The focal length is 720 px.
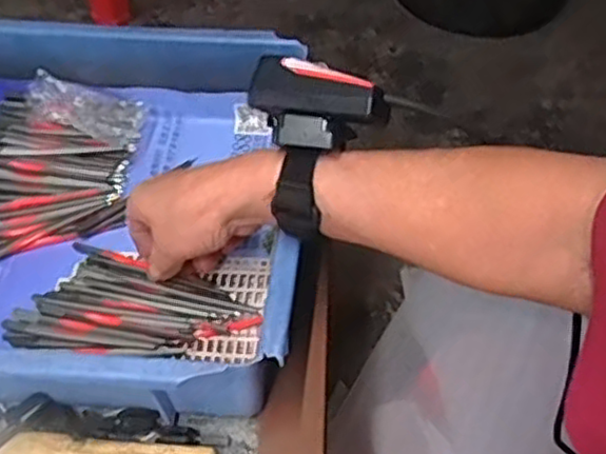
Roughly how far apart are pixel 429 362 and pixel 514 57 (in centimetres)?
108.6

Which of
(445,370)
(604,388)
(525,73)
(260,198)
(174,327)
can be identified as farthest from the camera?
(525,73)

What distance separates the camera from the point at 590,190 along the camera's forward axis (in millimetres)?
313

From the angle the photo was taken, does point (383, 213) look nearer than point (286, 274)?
Yes

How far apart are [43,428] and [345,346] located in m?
0.75

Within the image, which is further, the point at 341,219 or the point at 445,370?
the point at 445,370

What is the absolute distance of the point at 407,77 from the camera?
1.75 metres

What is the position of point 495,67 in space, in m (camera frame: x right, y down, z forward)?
(0.446, -0.364, 1.688)

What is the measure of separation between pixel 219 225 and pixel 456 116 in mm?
1300

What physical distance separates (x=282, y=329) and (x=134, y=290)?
140mm

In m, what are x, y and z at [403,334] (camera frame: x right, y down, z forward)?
(0.132, 0.142, 0.936)

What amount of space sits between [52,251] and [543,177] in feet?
1.14

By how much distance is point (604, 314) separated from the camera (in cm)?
28.3

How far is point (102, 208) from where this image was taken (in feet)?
1.74

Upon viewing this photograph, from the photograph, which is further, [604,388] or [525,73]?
[525,73]

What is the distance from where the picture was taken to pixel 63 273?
505mm

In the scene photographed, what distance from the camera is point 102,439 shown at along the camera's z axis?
412 millimetres

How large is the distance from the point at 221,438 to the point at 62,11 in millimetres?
1609

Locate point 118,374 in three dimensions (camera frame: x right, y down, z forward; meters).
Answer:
(-0.096, 0.077, 0.376)

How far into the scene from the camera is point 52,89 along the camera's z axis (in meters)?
0.57

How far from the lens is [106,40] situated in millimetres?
565

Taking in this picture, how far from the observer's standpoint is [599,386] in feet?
0.92

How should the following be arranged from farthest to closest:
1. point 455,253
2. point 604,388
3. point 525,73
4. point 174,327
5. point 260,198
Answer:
point 525,73 > point 174,327 > point 260,198 > point 455,253 > point 604,388
